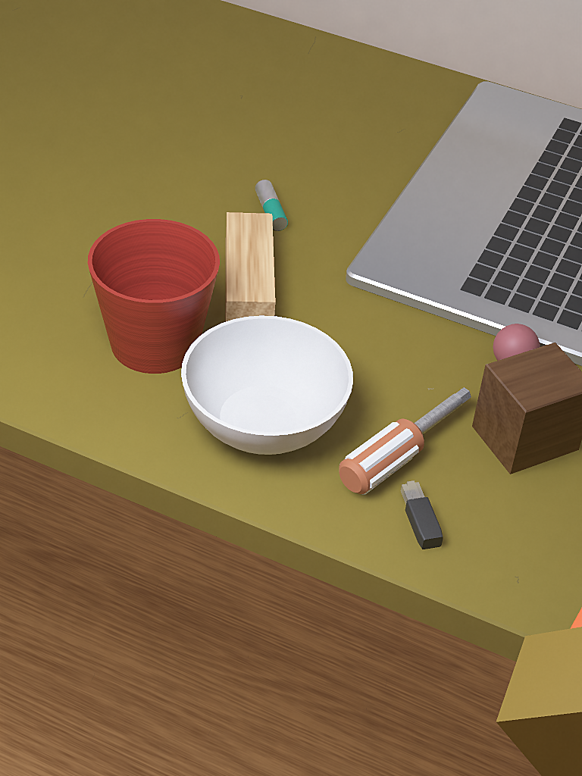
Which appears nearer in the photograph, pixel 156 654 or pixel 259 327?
pixel 259 327

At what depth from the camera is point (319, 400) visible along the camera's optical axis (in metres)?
0.961

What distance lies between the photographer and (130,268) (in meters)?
1.000

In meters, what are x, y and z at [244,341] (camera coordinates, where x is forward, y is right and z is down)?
(0.972, -0.032, -0.032)

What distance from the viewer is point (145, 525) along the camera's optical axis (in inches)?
72.94

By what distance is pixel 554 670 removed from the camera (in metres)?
0.621

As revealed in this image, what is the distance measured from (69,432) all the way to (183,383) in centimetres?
9.0

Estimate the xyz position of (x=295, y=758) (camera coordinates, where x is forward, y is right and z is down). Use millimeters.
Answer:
(1620, 6, 427)

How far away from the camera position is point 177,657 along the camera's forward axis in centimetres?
170.9

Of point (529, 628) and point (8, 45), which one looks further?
point (8, 45)

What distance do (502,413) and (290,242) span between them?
0.261 m

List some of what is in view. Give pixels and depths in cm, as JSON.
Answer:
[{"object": "ball", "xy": [514, 341], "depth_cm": 99.0}, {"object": "battery", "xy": [271, 204], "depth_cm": 111.2}]

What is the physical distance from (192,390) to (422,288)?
0.216 meters

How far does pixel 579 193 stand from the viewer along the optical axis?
1.149 meters

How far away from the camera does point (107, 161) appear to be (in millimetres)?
1163

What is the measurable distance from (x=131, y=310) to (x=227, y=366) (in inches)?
3.22

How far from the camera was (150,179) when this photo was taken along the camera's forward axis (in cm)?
115.0

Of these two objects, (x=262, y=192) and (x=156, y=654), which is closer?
(x=262, y=192)
